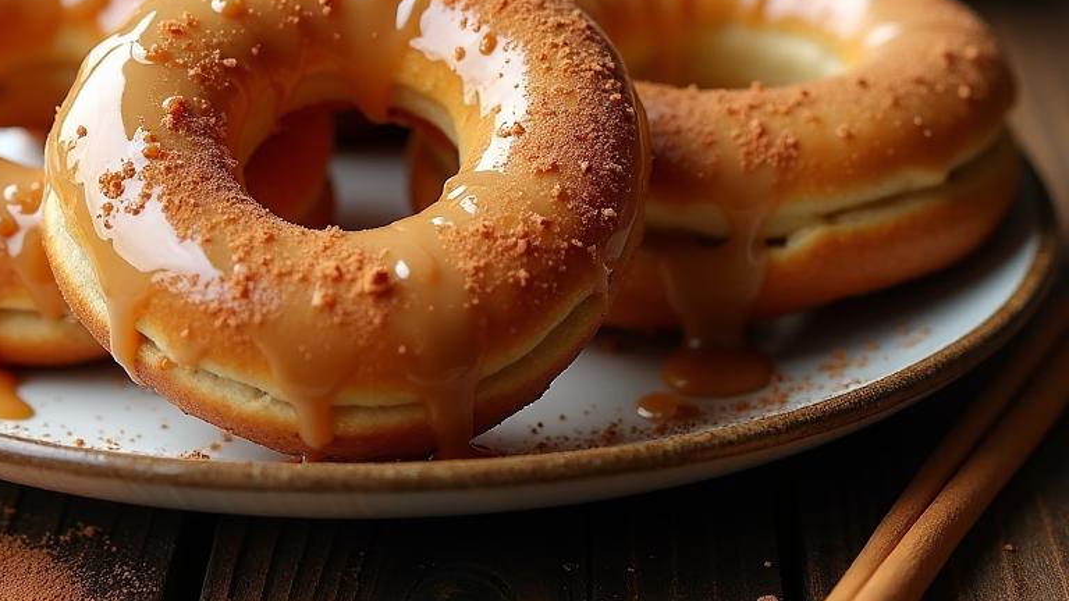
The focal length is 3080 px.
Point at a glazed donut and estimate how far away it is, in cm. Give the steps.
Location: (348, 291)
Opposite edges: (45, 227), (643, 163)
Apparent size = √((643 - 45)² + (227 - 163)²) = 601 px
True size ≈ 8.0 cm
Depth = focal length · true size / apparent size = 3080 · 8.0 / 601 = 41.0 cm
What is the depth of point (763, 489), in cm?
42.8
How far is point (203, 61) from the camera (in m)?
0.427
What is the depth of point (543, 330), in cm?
40.4
